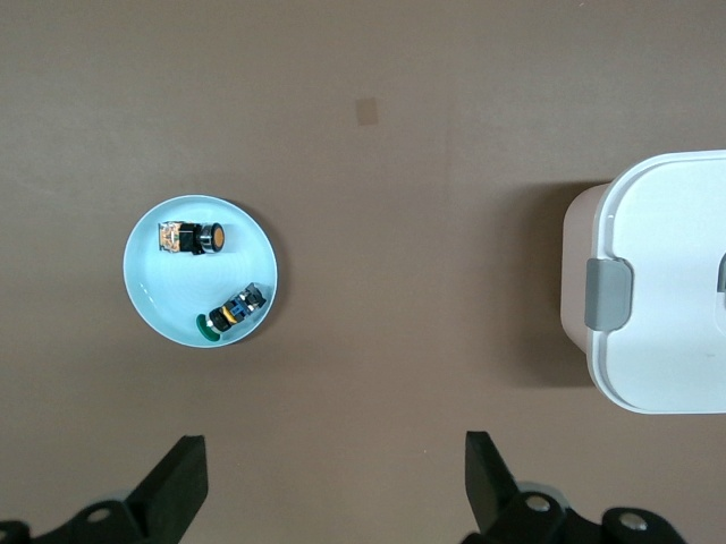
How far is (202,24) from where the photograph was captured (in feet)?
1.614

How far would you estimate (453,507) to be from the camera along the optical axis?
0.590 meters

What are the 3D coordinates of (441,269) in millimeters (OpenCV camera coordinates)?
(91, -10, 536)

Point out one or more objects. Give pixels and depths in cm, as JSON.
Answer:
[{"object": "grey clip", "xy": [613, 295], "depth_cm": 37.8}, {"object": "orange switch", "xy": [194, 240], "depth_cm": 50.4}, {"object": "green-tipped switch", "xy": [234, 315], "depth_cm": 51.0}]

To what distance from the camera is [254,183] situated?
1.711 feet

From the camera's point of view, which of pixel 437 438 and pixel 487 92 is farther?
pixel 437 438

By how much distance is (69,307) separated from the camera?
55.1 cm

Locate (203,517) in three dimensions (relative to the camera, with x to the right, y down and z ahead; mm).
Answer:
(-224, 331, 599)

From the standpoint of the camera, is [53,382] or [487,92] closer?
[487,92]

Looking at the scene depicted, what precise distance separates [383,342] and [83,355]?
1.270 feet

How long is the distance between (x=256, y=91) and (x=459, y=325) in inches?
14.53

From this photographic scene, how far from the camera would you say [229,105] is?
1.663 feet

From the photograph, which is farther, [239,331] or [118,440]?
[118,440]

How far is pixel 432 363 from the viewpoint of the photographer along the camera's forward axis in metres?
0.556

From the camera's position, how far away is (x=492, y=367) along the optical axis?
0.556 m

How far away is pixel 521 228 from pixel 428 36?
9.61 inches

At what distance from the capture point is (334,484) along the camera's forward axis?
0.587 m
